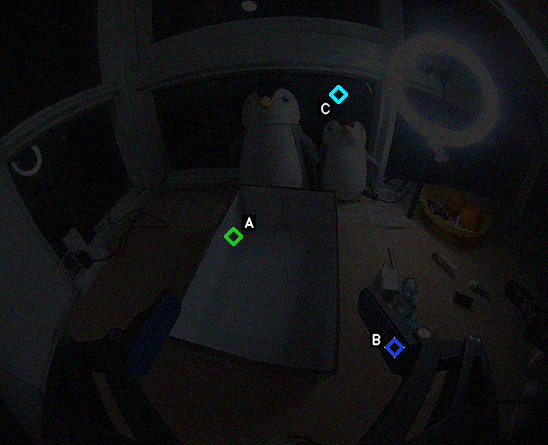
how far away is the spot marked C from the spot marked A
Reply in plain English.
The actual distance between the spot marked A and the spot marked C is close to 43.8 centimetres.
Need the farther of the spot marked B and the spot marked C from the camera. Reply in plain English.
From the camera's viewpoint, the farther of the spot marked B and the spot marked C is the spot marked C.
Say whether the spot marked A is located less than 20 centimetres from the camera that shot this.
no
